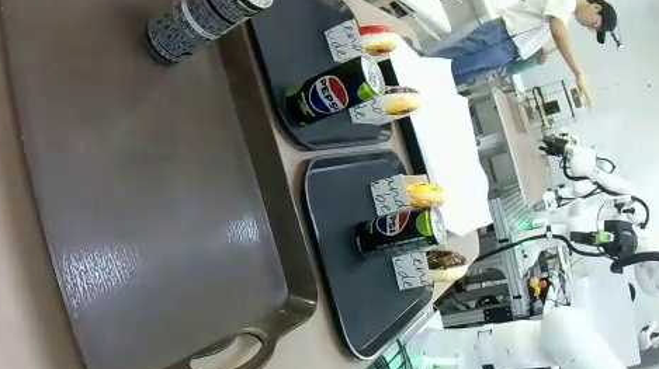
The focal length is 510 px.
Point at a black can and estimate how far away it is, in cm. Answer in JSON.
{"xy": [350, 82], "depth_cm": 55.0}
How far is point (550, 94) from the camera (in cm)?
372.5
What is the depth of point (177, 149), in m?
0.445
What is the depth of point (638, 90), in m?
3.601
